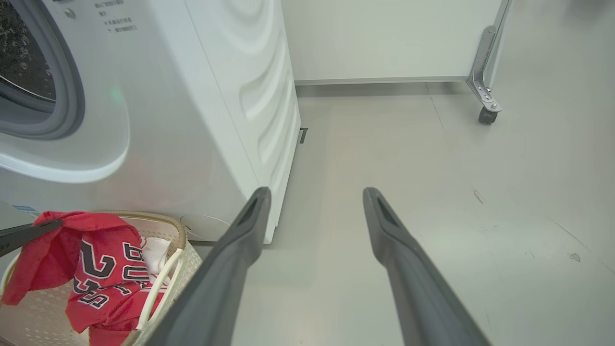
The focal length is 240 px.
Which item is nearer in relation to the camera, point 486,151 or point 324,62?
point 486,151

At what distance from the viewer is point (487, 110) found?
2.173ft

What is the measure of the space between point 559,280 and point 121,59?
0.719 m

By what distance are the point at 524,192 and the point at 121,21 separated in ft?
2.490

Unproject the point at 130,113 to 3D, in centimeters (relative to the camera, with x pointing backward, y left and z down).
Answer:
(-26.3, 19.6, -8.5)

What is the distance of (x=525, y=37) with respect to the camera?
3.531ft

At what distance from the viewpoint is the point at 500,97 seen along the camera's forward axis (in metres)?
0.773

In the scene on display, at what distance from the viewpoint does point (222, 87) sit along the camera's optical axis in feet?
0.978

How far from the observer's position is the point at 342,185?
2.012 ft

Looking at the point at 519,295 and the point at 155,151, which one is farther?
the point at 519,295

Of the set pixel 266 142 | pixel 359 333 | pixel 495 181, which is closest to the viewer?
pixel 359 333

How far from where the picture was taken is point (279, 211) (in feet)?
1.783

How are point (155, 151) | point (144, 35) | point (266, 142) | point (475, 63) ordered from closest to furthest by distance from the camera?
point (144, 35) < point (155, 151) < point (266, 142) < point (475, 63)

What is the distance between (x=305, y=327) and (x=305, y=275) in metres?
0.093

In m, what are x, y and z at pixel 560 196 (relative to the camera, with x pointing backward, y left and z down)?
(-0.500, -0.586, 0.018)

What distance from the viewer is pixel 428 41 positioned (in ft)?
2.294

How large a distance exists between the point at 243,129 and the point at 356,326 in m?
0.376

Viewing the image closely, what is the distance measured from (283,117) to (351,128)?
279 millimetres

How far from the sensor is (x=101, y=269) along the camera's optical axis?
1.216ft

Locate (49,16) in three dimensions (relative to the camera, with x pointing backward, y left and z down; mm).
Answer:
(-211, 245, -167)

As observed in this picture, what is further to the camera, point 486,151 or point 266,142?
point 486,151

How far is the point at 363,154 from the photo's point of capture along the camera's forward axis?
2.232 ft

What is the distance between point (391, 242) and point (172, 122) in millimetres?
276
